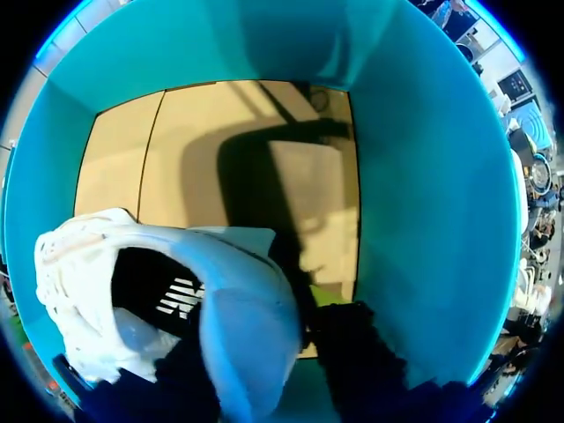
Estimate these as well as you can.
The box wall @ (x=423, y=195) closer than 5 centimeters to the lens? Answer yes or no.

No

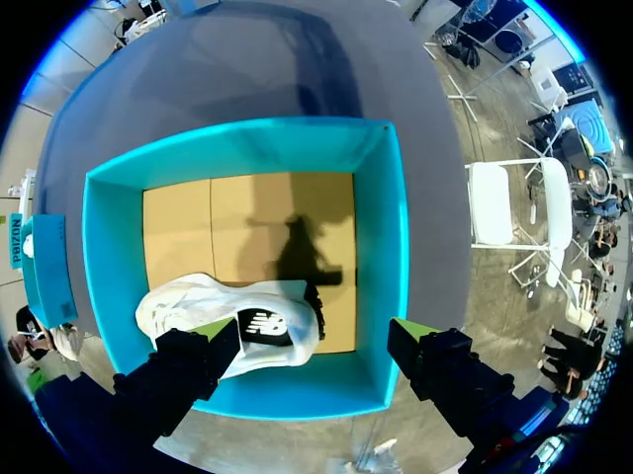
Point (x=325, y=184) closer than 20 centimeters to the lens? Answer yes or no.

No

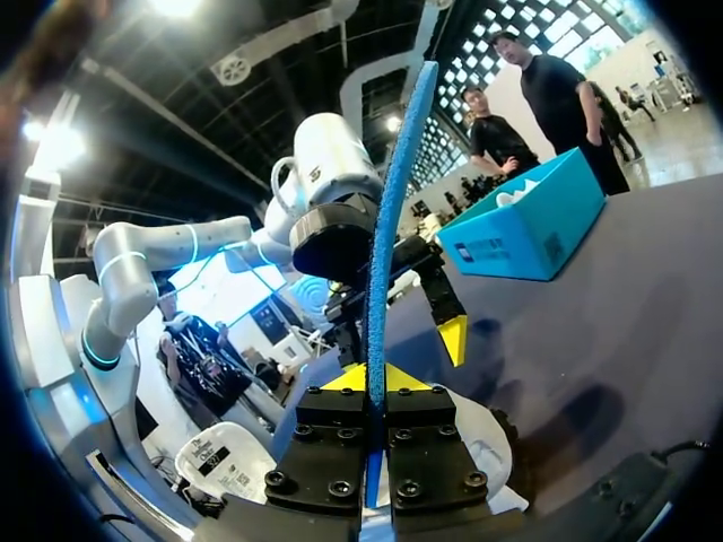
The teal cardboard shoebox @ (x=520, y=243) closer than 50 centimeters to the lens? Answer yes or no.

Yes

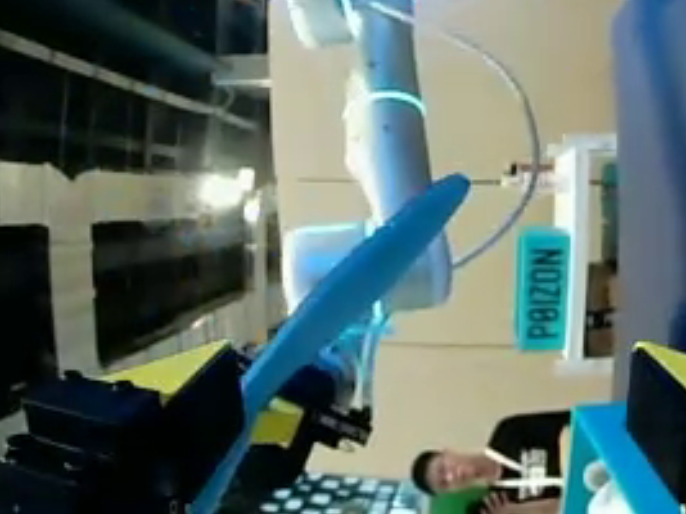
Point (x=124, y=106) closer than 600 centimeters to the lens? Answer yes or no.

Yes

